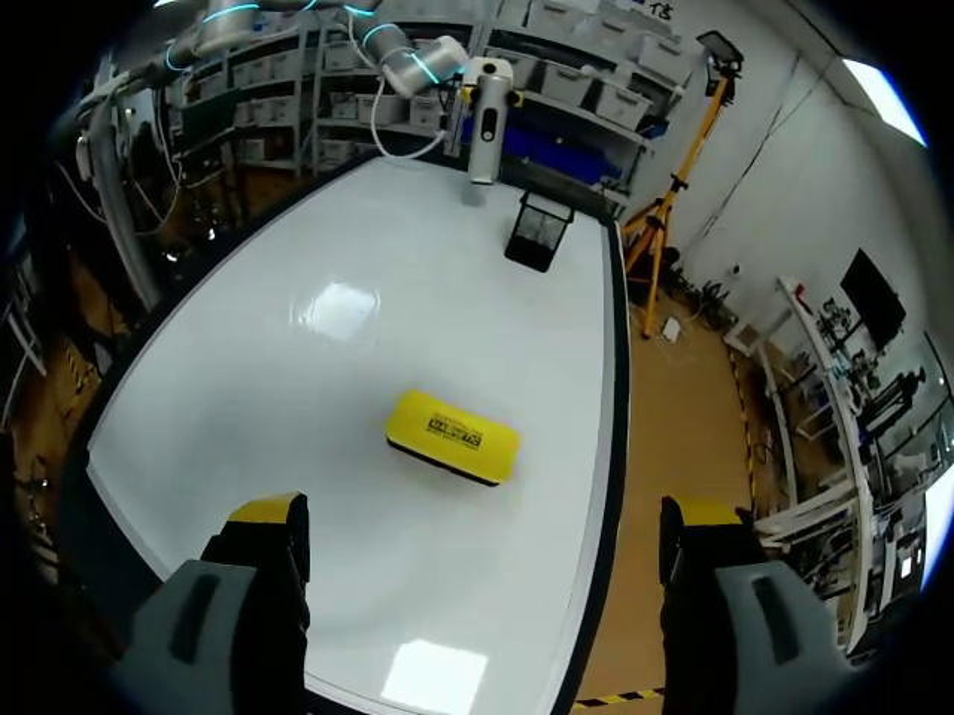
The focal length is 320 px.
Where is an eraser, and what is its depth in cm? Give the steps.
Location: (452, 435)
Endpoints: (391, 413), (514, 462)
Size in the image = √((514 − 391)² + (462 − 413)²) = 132 px
Physical size ≈ 11.2 cm
Depth = focal length × physical size / size in the image = 320 × 11.2 / 132 = 27.2 cm
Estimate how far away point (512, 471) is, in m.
0.275
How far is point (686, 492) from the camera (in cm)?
116.5
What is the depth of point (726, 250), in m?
1.932
